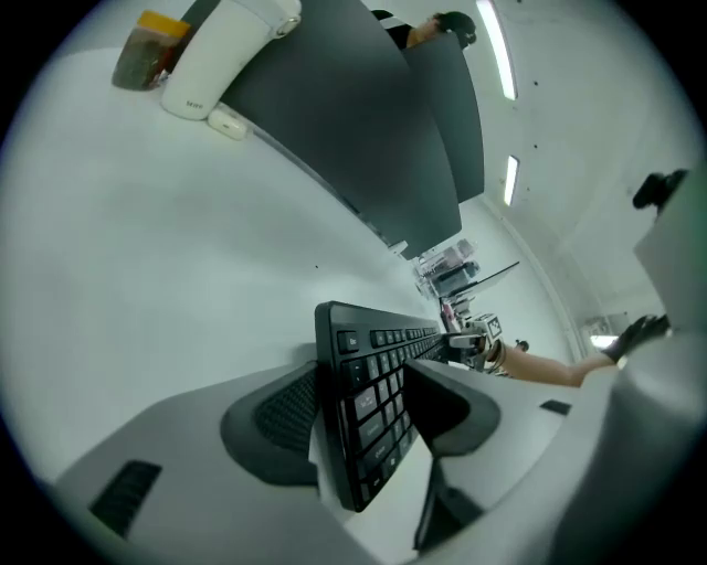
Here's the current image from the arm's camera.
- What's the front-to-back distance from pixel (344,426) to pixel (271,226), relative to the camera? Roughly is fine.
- Approximately 6 centimetres.
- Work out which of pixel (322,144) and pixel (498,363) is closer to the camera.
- Pixel (322,144).
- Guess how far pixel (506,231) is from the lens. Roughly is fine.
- Approximately 297 centimetres.
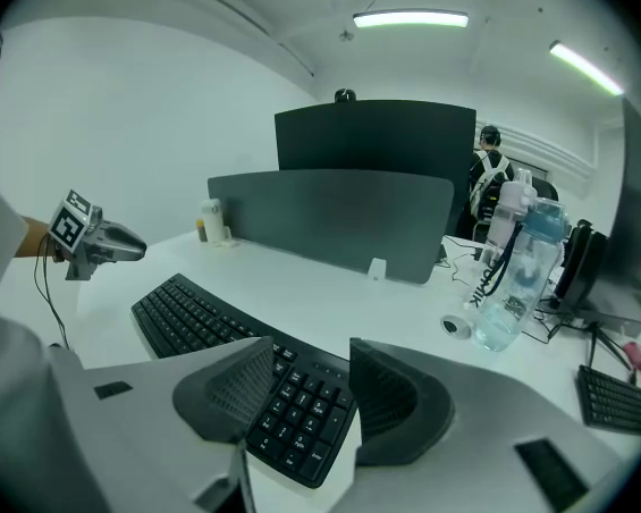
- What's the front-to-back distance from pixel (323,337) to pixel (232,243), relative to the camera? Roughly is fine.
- Approximately 32 centimetres.
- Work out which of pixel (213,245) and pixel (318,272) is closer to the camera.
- Pixel (318,272).
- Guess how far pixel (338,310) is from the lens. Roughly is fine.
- Approximately 33 centimetres.
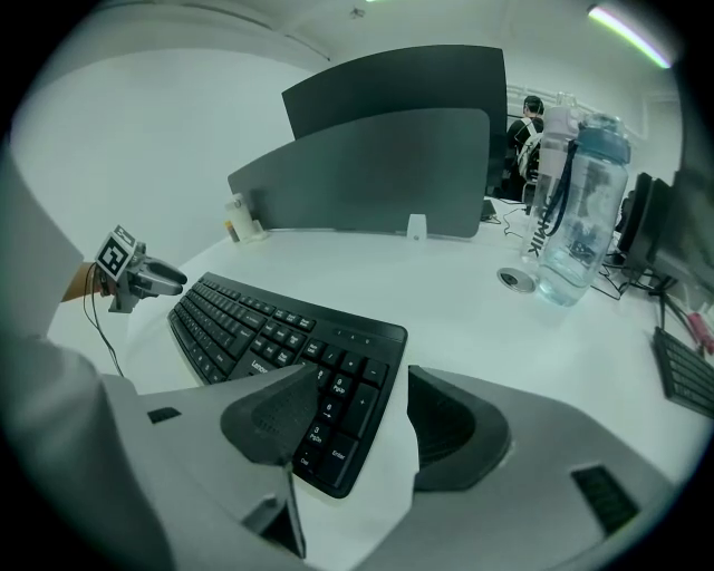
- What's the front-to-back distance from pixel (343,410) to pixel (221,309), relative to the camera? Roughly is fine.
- Approximately 11 centimetres.
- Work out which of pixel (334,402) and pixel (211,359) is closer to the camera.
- Pixel (334,402).
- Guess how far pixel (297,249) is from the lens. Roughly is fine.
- Approximately 42 centimetres.
